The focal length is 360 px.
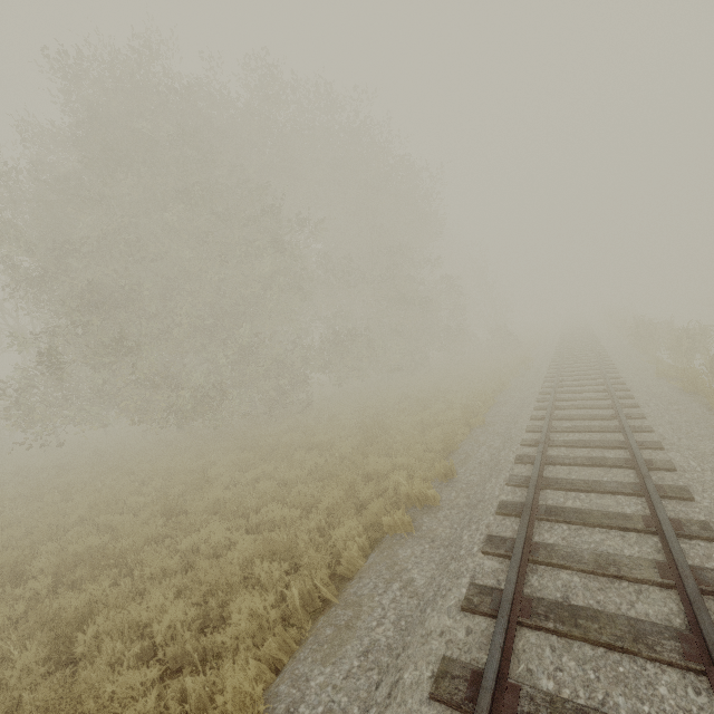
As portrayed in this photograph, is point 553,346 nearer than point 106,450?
No

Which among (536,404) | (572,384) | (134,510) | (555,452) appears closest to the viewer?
(555,452)

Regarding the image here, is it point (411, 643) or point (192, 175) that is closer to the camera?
point (411, 643)

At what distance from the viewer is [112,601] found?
4.98 meters

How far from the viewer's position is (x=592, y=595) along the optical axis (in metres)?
3.75

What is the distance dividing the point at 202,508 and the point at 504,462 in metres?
6.76

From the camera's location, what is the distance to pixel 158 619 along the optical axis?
5023 millimetres

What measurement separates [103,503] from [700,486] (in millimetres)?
12082

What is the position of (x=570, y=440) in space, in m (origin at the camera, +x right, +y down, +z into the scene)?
(4.66, 1.81, 7.78)

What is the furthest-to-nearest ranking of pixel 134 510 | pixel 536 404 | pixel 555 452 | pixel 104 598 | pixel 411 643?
pixel 536 404 → pixel 134 510 → pixel 555 452 → pixel 104 598 → pixel 411 643

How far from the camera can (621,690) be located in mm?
2822

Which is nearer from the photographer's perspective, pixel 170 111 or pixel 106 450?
pixel 170 111

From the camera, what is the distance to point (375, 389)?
837 inches

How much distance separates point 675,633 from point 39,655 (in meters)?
7.29

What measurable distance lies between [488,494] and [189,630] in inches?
196

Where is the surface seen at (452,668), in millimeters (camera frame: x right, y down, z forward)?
(844, 2758, 3158)

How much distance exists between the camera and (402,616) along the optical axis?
13.4 feet

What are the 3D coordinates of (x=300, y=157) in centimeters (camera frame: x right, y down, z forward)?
(-333, -1178, 2111)

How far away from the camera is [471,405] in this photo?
14.1 m

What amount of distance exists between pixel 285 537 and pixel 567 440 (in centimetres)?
623

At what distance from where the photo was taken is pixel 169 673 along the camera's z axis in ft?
14.7

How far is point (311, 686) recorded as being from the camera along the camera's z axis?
3.43m

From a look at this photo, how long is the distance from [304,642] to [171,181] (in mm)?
14760
